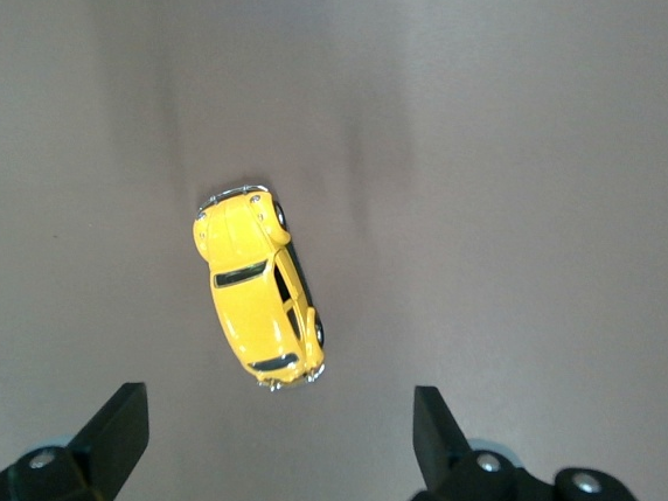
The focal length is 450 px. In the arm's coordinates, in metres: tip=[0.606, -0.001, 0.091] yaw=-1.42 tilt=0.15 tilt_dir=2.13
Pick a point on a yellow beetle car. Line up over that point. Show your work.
Yellow beetle car: pixel (271, 325)
Spot straight below the gripper: (314, 315)
Error right in the image ≈ -0.019 m
Error up in the image ≈ 0.003 m
Image right, in the arm's axes = (cos(yaw), sin(yaw)) = (cos(-1.42), sin(-1.42)) = (0.150, -0.989)
Image up, in the arm's axes = (-sin(yaw), cos(yaw)) = (0.989, 0.150)
Move = error right × image right + error up × image up = -0.019 × (0.150, -0.989) + 0.003 × (0.989, 0.150) = (0.000, 0.019) m
New position = tip + move = (0.606, -0.001) + (0.000, 0.019) = (0.606, 0.018) m
Distance to move = √(0.000² + 0.019²) = 0.019 m
Lined up before moving (within 0.02 m)? 0.019 < 0.02, so yes
